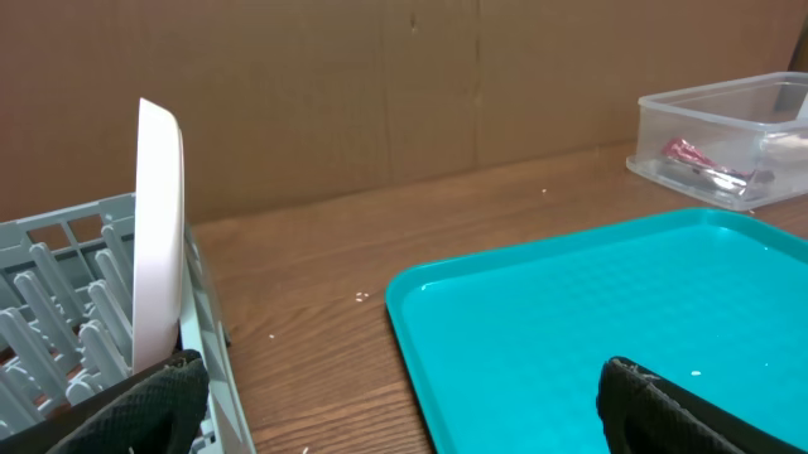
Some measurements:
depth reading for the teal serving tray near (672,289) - 374mm.
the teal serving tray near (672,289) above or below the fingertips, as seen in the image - Above.
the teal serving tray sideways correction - 245mm right.
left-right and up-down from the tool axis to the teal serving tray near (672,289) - 245mm right and 143mm down.
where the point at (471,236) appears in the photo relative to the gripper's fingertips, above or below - Above.
